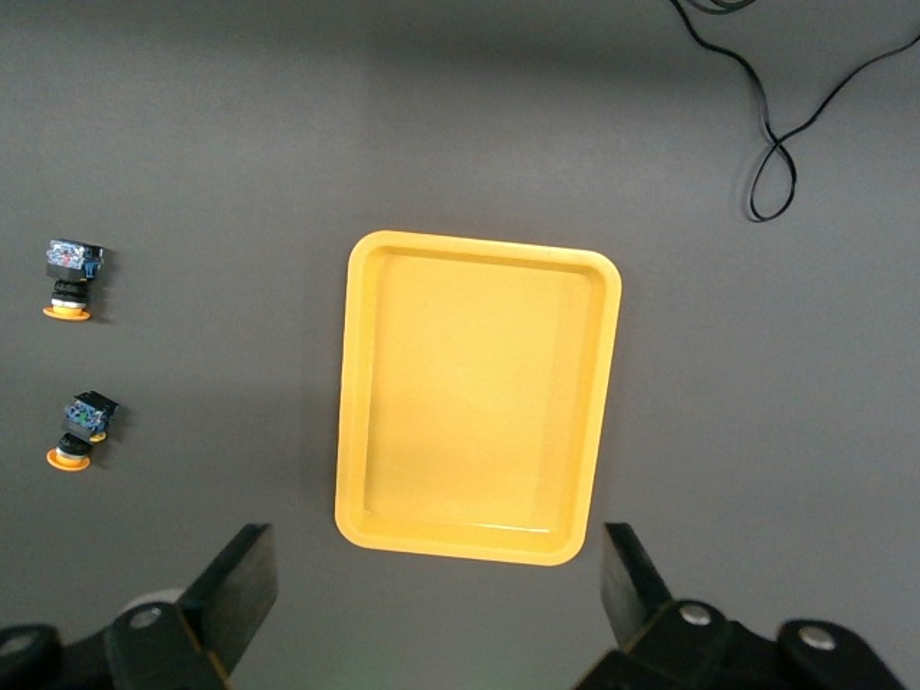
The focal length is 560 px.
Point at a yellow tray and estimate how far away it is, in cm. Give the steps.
Position in the image: (480, 341)
Endpoints: (456, 555), (488, 242)
Size in the image = √((488 − 456)² + (555 − 242)²) = 315 px
Real size ≈ 33.0 cm
Distance = focal length × real size / size in the image = 560 × 33.0 / 315 = 58.7 cm
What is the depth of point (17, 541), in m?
0.633
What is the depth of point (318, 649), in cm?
64.7
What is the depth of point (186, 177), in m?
0.553
